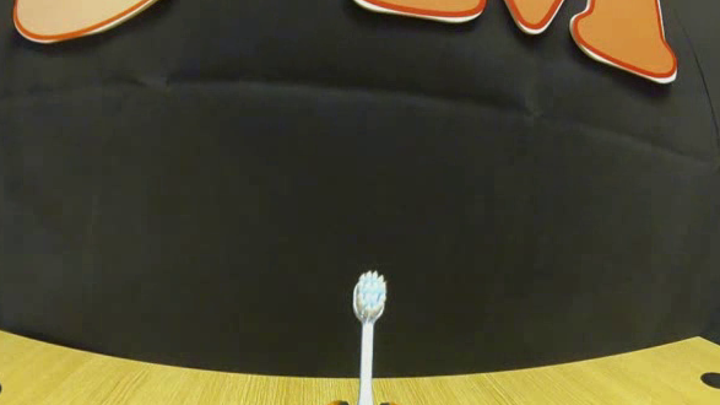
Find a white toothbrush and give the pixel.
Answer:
[367, 360]

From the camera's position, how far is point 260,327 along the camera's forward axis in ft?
1.167

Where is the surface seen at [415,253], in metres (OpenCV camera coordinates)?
(0.051, 0.053, 0.359)

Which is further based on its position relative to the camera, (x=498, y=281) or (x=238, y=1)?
(x=498, y=281)

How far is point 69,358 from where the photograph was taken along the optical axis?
1.035 feet

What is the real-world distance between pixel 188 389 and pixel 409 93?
379mm

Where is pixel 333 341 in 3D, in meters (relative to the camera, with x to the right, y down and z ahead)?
(-0.027, 0.157, 0.367)

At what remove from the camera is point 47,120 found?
0.966 feet

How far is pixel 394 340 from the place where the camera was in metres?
0.374

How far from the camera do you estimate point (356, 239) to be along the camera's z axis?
13.80 inches

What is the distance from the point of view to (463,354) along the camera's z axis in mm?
385

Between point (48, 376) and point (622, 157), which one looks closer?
point (48, 376)

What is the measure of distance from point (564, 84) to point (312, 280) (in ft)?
1.093

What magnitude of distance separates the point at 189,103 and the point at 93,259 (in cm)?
19.9

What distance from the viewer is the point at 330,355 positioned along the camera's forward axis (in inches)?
14.57

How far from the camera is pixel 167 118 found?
0.312 metres

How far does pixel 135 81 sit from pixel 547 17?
1.304ft
